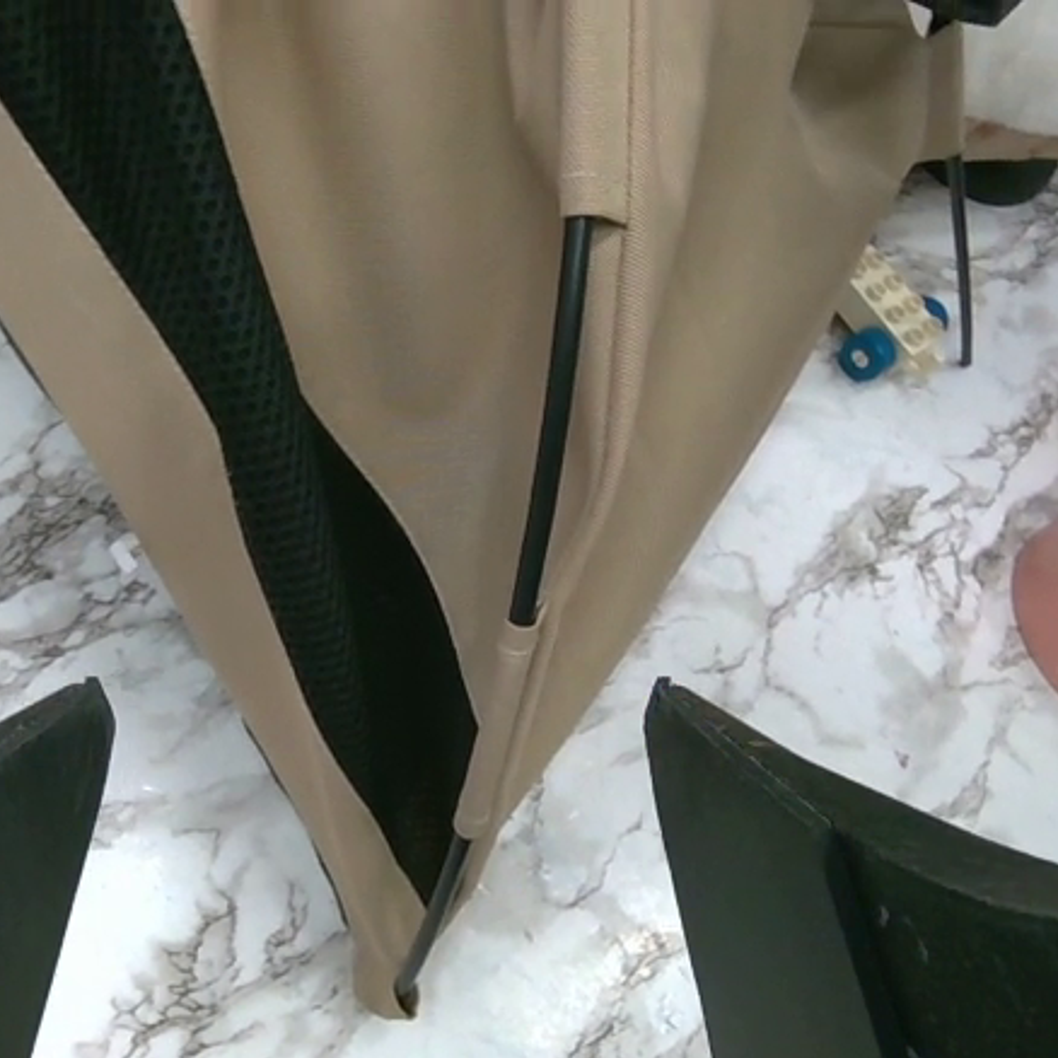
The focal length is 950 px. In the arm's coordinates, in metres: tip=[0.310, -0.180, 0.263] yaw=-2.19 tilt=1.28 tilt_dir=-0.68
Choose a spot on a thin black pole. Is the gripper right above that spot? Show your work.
Thin black pole: pixel (580, 228)
Spot straight below the gripper: (274, 879)
Error right in the picture ≈ 0.041 m
Error up in the picture ≈ 0.104 m
Picture right, in the arm's axes = (cos(yaw), sin(yaw)) = (cos(-2.19), sin(-2.19)) = (-0.580, -0.814)
Picture up, in the arm's axes = (-sin(yaw), cos(yaw)) = (0.814, -0.580)
Move = error right × picture right + error up × picture up = 0.041 × (-0.580, -0.814) + 0.104 × (0.814, -0.580) = (0.061, -0.094) m
Goal = tip + move = (0.310, -0.180) + (0.061, -0.094) = (0.371, -0.274) m
Distance to move = √(0.061² + (-0.094)²) = 0.112 m
Lined up (within 0.02 m)? 0.112 ≥ 0.02, so no
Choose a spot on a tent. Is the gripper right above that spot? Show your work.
Tent: pixel (419, 307)
Spot straight below the gripper: (274, 879)
Error right in the picture ≈ 0.017 m
Error up in the picture ≈ 0.124 m
Picture right, in the arm's axes = (cos(yaw), sin(yaw)) = (cos(-2.19), sin(-2.19)) = (-0.580, -0.814)
Picture up, in the arm's axes = (-sin(yaw), cos(yaw)) = (0.814, -0.580)
Move = error right × picture right + error up × picture up = 0.017 × (-0.580, -0.814) + 0.124 × (0.814, -0.580) = (0.091, -0.086) m
Goal = tip + move = (0.310, -0.180) + (0.091, -0.086) = (0.401, -0.266) m
Distance to move = √(0.091² + (-0.086)²) = 0.125 m
Lined up (within 0.02 m)? 0.125 ≥ 0.02, so no
